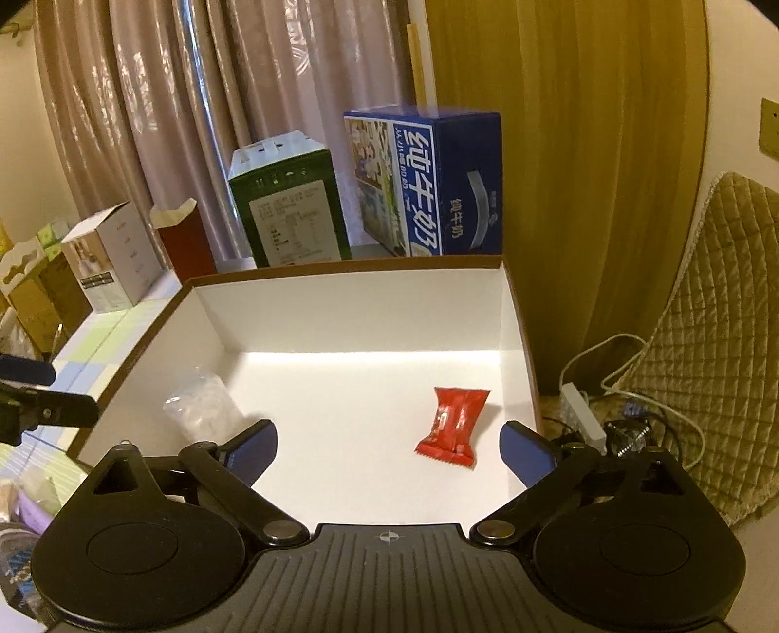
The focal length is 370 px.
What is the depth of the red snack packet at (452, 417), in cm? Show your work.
Actual span ≈ 6.3 cm
Endpoints: (444, 460), (459, 388)
Span in the image = √((459 - 444)² + (460 - 388)²) = 74 px
Depth = focal length · actual span / span in the image = 370 · 6.3 / 74 = 31.5 cm
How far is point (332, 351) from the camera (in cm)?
41.0
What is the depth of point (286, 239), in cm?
43.3
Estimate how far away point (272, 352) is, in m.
0.428
